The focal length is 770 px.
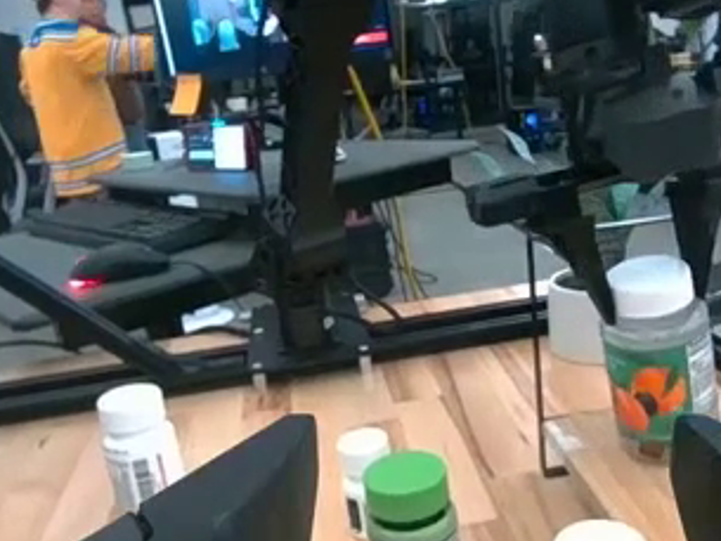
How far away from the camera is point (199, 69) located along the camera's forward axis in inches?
55.61

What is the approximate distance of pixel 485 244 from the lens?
3.650 meters

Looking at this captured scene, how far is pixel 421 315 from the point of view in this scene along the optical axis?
2.824 feet

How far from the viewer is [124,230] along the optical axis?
1161 mm

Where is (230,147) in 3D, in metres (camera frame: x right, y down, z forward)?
(-0.203, -0.194, 1.261)

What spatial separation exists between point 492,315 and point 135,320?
0.440 metres

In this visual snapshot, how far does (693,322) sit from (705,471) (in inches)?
14.45

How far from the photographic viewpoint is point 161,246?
1.048 metres

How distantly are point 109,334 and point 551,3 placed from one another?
1.756 ft

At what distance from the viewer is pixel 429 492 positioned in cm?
37.6

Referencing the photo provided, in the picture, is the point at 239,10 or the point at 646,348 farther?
the point at 239,10

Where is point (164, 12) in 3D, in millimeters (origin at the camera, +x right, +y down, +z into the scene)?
(-348, -461, 1440)

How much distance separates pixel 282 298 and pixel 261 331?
0.071 metres

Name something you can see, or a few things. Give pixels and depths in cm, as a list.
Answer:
- green-and-orange label [651,383]: 43.0 cm

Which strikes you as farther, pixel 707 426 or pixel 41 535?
pixel 41 535

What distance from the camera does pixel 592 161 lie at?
40.6cm

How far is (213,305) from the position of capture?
0.989 m
